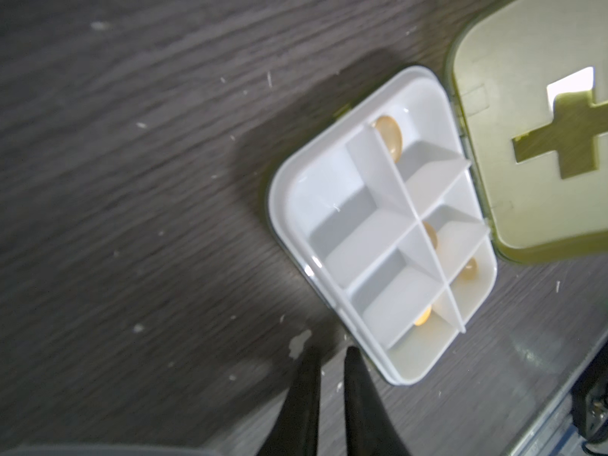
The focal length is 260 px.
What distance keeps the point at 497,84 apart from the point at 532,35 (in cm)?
1.5

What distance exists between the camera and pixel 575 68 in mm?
72

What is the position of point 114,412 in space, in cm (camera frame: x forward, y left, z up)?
(7.6, 5.1, -4.7)

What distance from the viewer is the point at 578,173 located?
0.272 ft

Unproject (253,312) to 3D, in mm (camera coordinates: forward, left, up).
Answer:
(84, 15, -25)

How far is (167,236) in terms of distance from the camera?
70 millimetres

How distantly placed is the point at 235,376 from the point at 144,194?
0.194 feet

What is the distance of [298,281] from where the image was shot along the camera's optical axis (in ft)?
0.286

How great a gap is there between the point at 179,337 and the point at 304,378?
0.038 metres

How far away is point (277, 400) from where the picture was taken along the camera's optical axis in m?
0.095

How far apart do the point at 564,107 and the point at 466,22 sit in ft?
0.147

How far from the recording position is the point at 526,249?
0.319ft

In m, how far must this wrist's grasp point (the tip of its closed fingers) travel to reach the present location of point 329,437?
0.037

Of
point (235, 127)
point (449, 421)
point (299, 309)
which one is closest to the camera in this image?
point (235, 127)

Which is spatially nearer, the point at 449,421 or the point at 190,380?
the point at 190,380

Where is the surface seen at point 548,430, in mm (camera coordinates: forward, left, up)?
(201, -206, -160)

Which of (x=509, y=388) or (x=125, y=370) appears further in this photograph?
(x=509, y=388)

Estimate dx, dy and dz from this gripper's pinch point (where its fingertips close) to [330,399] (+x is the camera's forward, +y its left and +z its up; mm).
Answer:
(8, -2, -17)

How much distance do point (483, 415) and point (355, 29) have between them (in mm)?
211

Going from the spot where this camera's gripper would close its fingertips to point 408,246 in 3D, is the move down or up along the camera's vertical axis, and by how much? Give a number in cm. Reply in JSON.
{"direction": "up", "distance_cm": 4.2}

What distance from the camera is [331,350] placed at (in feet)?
0.325

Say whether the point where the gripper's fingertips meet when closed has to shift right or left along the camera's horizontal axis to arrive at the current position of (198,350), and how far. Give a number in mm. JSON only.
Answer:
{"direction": "left", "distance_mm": 40}

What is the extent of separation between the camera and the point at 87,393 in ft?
0.238

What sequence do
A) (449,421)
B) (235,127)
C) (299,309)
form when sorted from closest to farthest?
(235,127) < (299,309) < (449,421)

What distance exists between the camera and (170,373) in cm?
7.9

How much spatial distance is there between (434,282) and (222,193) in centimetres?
6.8

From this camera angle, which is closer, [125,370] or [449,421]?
[125,370]
